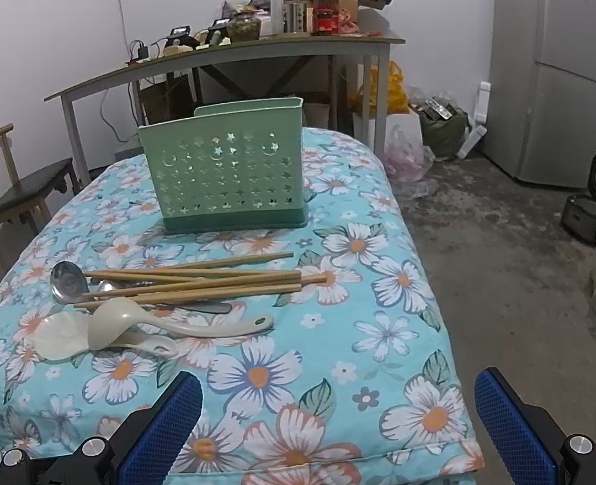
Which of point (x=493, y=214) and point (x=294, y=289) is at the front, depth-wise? point (x=294, y=289)
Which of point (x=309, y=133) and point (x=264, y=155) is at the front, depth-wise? point (x=264, y=155)
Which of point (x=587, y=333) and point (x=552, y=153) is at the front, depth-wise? point (x=587, y=333)
